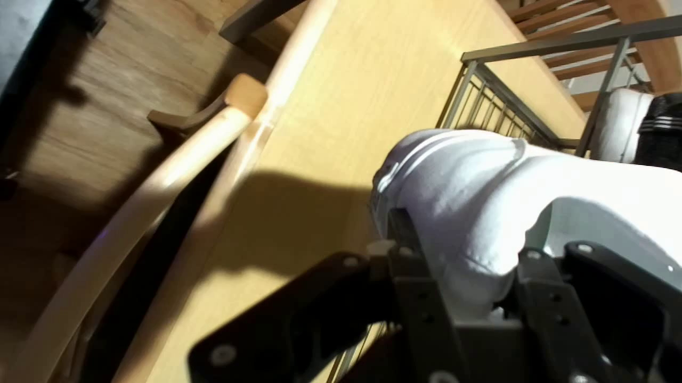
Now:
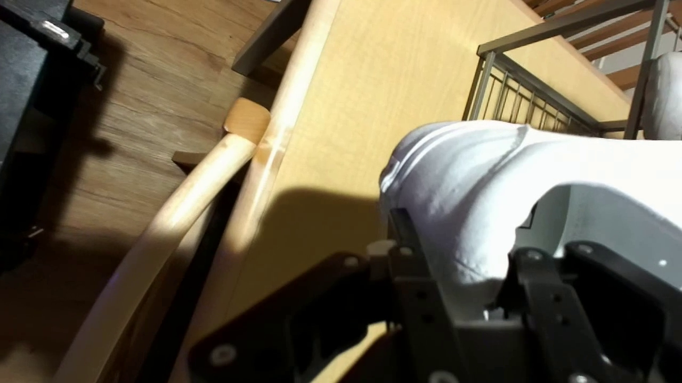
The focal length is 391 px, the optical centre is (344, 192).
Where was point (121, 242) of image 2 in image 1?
[85, 195]
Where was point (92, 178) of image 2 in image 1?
[61, 126]
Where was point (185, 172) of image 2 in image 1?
[163, 133]
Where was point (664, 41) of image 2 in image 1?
[621, 74]
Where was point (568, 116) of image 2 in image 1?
[533, 129]
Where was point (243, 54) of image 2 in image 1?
[233, 21]
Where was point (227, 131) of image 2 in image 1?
[227, 103]
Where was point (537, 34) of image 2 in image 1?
[518, 52]
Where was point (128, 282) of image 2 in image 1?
[122, 232]
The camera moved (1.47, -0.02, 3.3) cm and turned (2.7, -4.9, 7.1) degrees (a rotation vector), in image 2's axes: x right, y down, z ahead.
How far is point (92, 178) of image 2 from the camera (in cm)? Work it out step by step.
Match in image 1: (61, 126)
Lens distortion: small
With the camera's turn undone = (61, 126) rotated by (-2.7, 4.9, -7.1) degrees = (106, 179)
Disparity in x = 106 − 92 = 14 px
Pixels from centre = 106 − 344 = -238 px
Depth = (focal length × move right − pixels from centre × move ahead) ÷ disparity = (391 × 1.47 − (-238) × 3.3) ÷ 14 = (574.77 − (-785.4)) ÷ 14 = 1360.17 ÷ 14 = 97.2 cm
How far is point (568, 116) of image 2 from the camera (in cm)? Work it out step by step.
Match in image 1: (533, 129)
Lens distortion: small
With the camera's turn undone = (533, 129) rotated by (-2.7, 4.9, -7.1) degrees = (566, 120)
Disparity in y = 120 − 116 = 4 px, too small to triangulate
Depth by eye ≈ 62.1 cm
